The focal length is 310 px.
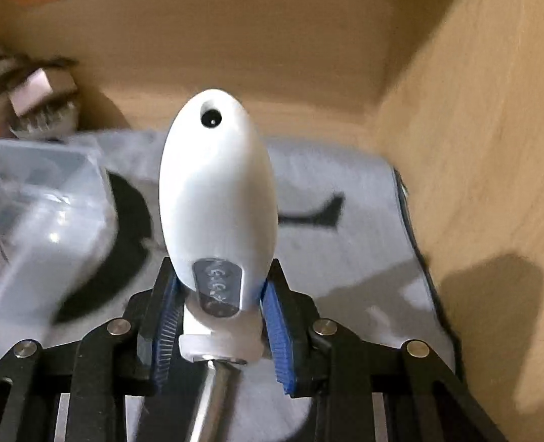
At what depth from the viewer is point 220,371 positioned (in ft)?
0.640

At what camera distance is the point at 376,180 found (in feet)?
1.104

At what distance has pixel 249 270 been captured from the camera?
0.318 feet

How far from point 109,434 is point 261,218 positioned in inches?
2.60

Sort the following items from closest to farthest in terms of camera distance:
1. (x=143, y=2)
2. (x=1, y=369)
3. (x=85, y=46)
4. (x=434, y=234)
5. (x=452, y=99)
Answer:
(x=1, y=369), (x=452, y=99), (x=434, y=234), (x=143, y=2), (x=85, y=46)

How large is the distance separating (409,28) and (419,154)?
5.84 inches

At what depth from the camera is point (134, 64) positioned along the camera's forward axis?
0.352 meters

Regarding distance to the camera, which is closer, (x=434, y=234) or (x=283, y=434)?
(x=283, y=434)

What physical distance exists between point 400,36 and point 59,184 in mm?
419

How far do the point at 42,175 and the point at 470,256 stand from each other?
1.283 feet

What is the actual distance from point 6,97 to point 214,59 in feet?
0.970

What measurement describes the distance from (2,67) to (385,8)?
0.511m

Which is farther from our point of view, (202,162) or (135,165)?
(135,165)

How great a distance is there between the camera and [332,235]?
0.303m

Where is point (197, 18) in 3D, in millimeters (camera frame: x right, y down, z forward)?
(-83, -249, 318)

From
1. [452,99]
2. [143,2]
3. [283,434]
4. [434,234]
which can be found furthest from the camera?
[143,2]

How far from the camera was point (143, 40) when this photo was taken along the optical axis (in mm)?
331

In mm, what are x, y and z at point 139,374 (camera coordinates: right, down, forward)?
(-30, 38, 64)

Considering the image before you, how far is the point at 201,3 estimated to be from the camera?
30.5 cm

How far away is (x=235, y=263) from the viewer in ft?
0.307

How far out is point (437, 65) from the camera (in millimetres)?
247

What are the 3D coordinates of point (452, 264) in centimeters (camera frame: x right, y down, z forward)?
(15.6, 4.0, 23.4)

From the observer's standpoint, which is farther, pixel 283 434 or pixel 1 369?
pixel 283 434
